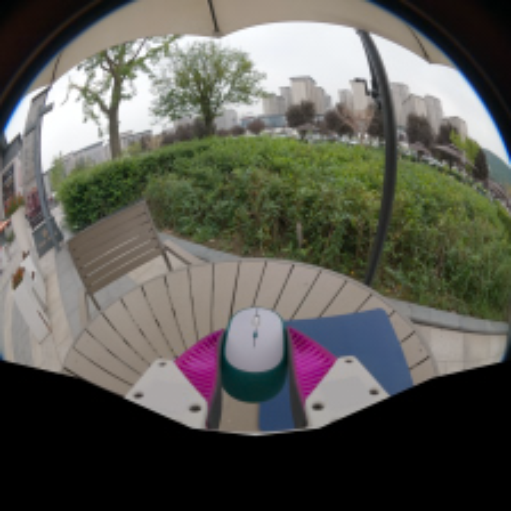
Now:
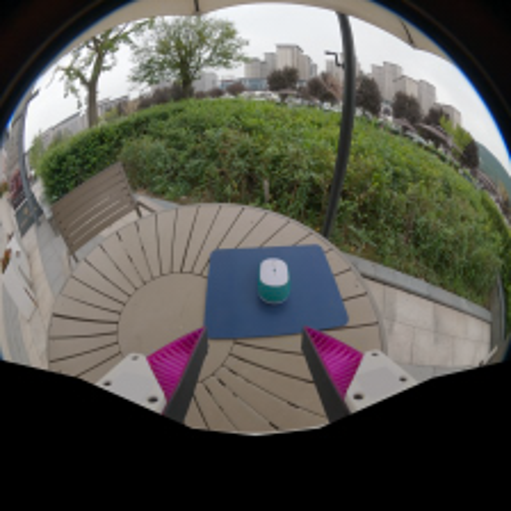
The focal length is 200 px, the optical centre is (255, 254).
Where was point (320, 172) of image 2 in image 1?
[355, 212]
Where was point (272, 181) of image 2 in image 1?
[306, 224]
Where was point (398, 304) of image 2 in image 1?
[432, 342]
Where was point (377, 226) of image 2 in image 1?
[411, 265]
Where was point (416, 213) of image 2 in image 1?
[446, 244]
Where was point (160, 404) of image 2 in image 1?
on the gripper
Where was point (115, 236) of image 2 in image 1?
[139, 291]
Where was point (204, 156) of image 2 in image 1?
[233, 197]
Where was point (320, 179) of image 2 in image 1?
[356, 220]
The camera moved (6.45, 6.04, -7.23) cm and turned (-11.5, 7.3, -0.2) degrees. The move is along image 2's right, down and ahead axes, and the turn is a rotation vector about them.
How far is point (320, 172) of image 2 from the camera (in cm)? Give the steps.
Match in image 1: (355, 212)
Lens distortion: too large to triangulate
Depth ≈ 134.0 cm
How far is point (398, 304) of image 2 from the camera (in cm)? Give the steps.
Match in image 1: (432, 342)
Lens distortion: too large to triangulate
Depth ≈ 121.1 cm
